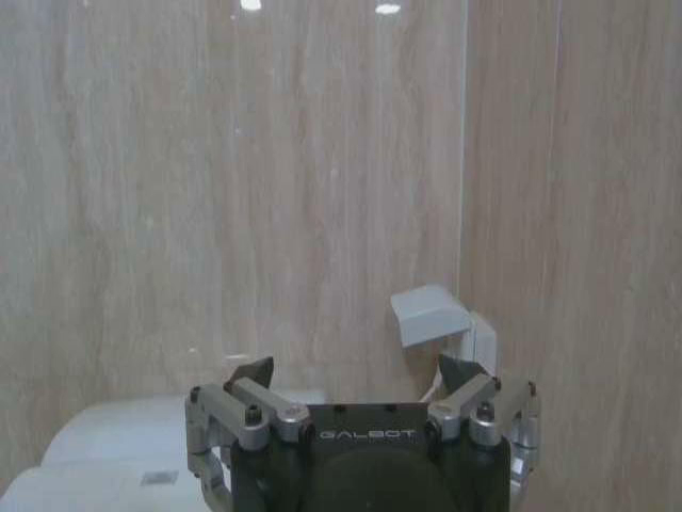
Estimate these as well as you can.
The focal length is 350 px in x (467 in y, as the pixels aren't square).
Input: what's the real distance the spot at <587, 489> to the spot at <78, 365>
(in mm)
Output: Close to 822 millimetres.
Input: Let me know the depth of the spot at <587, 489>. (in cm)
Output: Its depth is about 37.7 centimetres.
